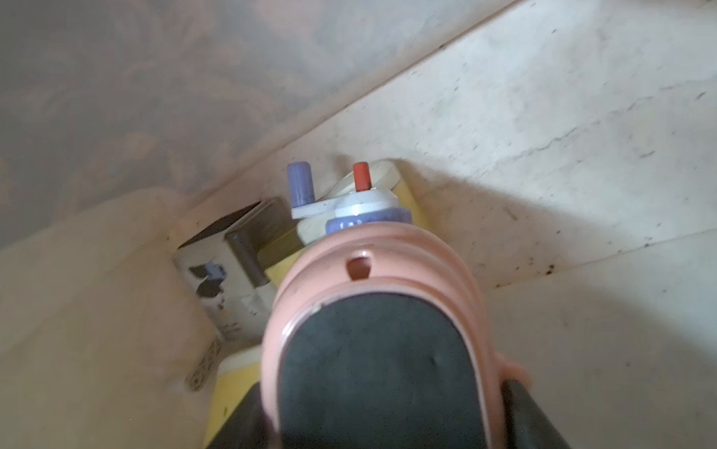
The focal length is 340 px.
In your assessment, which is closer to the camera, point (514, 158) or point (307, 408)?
point (307, 408)

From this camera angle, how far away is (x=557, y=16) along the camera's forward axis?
12.9cm

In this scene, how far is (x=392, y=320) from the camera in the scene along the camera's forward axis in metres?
0.077

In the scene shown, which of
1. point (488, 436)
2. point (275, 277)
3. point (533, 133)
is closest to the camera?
point (488, 436)

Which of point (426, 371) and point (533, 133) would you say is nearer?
point (426, 371)

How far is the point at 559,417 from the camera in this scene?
0.148 metres

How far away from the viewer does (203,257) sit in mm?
205

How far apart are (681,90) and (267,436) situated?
7.18 inches

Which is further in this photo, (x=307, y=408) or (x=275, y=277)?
(x=275, y=277)

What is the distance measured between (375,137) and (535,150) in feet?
0.266

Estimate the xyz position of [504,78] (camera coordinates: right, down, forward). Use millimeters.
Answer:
(66, -62, 146)

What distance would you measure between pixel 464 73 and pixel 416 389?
0.130 meters

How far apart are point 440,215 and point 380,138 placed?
52mm

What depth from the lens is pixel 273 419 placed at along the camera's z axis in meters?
0.081

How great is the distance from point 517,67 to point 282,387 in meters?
0.146

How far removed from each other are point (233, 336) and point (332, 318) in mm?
171

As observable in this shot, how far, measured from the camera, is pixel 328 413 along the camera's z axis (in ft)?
0.261

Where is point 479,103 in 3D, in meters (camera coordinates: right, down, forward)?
(0.058, -0.054, 0.155)

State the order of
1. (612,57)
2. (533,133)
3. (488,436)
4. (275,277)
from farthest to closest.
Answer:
(275,277) > (533,133) > (612,57) > (488,436)

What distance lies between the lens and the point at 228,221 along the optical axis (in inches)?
8.23

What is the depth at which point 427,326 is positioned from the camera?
0.252 feet

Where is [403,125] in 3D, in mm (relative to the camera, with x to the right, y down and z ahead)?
(24, -48, 175)

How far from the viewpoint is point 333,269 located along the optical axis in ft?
0.270
